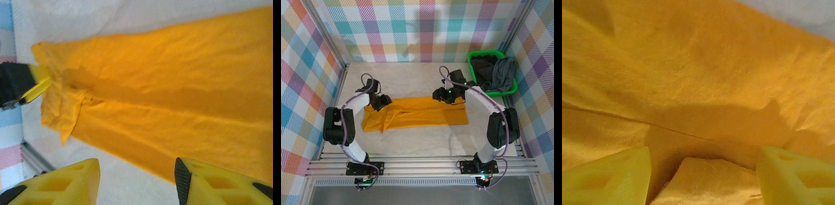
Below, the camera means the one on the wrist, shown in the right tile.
Fingertips to the orange cloth at <705, 181>: how far? Roughly is fine.
=> 4 centimeters
